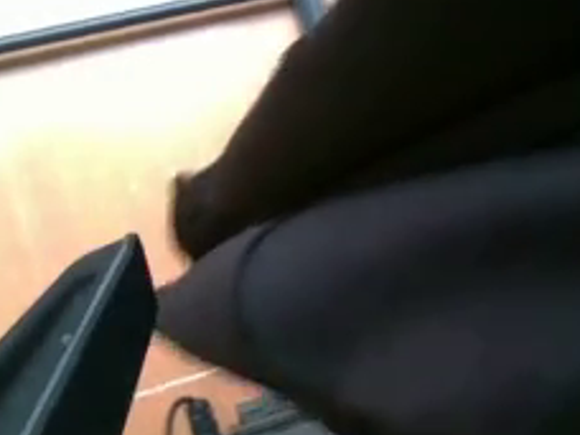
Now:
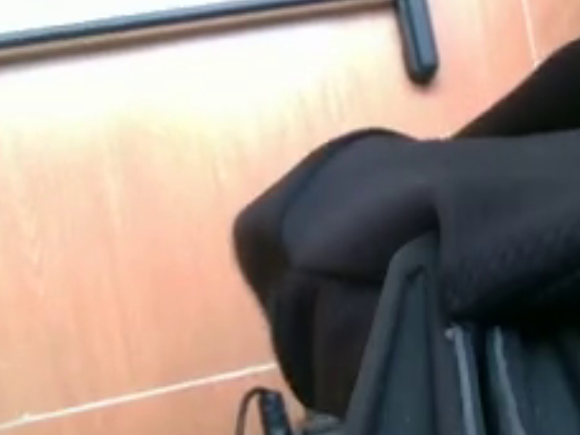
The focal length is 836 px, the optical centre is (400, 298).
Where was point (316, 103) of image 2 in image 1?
[221, 111]
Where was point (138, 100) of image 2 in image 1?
[38, 118]
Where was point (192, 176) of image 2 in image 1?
[101, 191]
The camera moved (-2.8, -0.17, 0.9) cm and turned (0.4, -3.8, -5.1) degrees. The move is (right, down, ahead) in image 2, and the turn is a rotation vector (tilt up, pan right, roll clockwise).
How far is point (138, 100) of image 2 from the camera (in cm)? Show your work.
In image 1: (38, 118)
Lens distortion: small
Corrected for the turn = (38, 118) rotated by (-0.4, 3.8, 5.1) degrees = (119, 100)
Disparity in x = 119 − 138 = -19 px
Pixels from centre = 119 − 400 = -281 px
Depth = (focal length × move right − pixels from centre × move ahead) / disparity = (836 × (-2.8) − (-281) × 0.9) / (-19) = (-2340.8 − (-252.9)) / (-19) = -2087.9 / (-19) = 109.9 cm
